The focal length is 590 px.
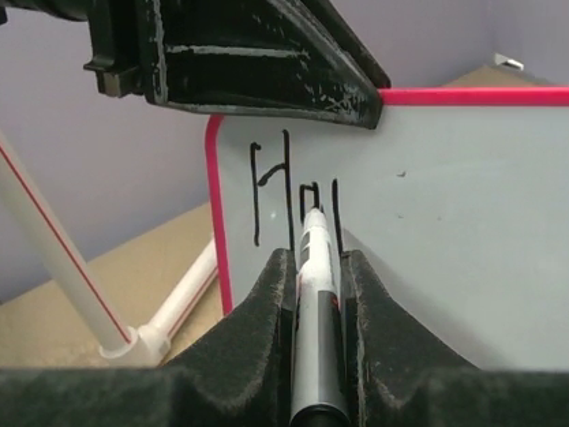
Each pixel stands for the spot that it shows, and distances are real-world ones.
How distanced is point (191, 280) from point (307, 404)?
49.3 cm

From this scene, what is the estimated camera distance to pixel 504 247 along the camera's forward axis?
0.19 meters

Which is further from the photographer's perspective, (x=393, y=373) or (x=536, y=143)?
(x=536, y=143)

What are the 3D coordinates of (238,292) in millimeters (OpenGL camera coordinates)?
(-21, -37, -283)

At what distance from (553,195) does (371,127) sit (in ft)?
0.22

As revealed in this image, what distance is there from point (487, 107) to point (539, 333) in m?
0.08

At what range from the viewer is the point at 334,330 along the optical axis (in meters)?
0.12

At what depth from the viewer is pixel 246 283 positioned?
27.9 centimetres

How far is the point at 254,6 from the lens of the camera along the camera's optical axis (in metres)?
0.20

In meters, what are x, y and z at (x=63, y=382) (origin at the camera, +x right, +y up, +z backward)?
(-0.014, -0.011, -0.038)

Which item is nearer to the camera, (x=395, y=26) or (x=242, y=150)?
(x=242, y=150)

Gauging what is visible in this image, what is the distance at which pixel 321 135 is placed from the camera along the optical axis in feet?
0.76

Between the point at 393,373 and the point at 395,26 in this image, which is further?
the point at 395,26

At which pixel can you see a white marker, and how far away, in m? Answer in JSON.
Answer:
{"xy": [319, 315], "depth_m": 0.123}

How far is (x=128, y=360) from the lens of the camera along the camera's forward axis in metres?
0.50

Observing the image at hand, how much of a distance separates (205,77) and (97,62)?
0.04 meters

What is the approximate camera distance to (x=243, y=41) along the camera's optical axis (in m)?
0.21

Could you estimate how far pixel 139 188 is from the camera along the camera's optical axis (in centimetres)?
72.1
